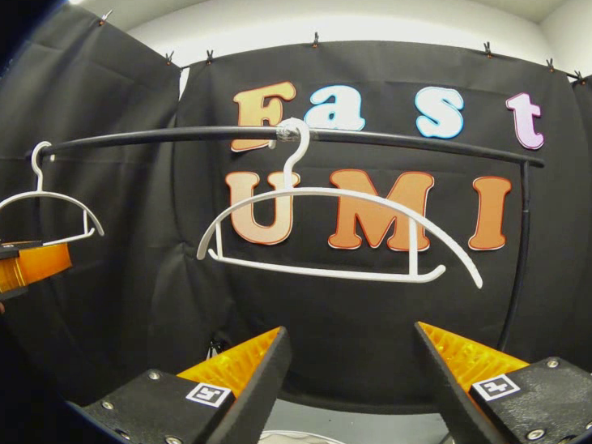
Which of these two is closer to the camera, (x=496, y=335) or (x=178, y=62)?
(x=496, y=335)

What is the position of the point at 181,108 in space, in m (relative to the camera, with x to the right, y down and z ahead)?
(-0.610, -0.623, 1.098)

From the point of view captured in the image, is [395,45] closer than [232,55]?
Yes

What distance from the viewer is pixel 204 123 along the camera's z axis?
1.098m

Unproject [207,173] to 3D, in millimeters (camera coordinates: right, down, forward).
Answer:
(-420, -245, 1138)

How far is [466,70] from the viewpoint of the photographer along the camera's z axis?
31.22 inches

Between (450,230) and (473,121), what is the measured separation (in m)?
0.549

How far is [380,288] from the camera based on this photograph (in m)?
0.959

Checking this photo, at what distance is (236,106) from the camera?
41.83 inches

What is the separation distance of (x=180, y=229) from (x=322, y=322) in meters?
0.810

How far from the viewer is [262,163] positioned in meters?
1.043

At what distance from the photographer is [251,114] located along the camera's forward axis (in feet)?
3.427

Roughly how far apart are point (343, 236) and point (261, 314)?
60.1 cm

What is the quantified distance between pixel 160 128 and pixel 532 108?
179.8 cm

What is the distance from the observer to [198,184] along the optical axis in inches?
44.84

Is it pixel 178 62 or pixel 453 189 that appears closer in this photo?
pixel 453 189

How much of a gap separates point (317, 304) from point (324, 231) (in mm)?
366

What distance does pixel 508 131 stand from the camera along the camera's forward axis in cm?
76.4

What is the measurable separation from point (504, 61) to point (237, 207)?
1449 mm

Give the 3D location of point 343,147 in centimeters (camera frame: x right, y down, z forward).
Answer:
(17.9, -32.5, 94.5)

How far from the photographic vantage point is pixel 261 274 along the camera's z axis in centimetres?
112.7
